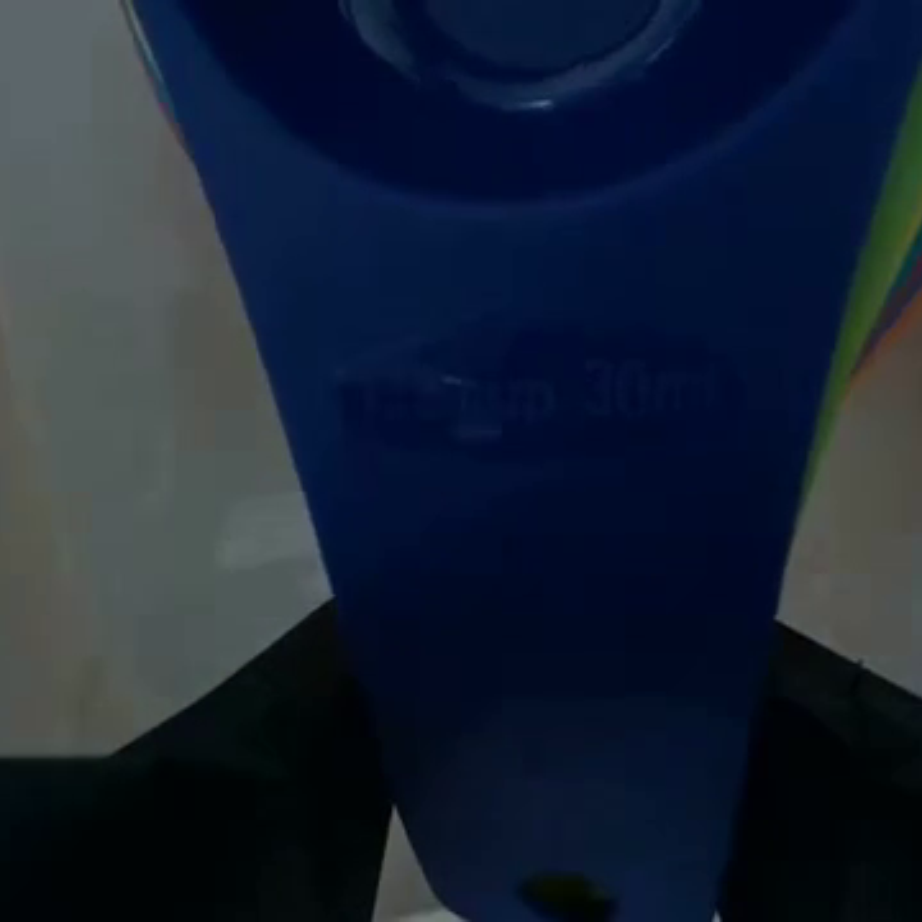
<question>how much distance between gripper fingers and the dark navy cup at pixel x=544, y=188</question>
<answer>Around 7.0 cm, I'd say.</answer>
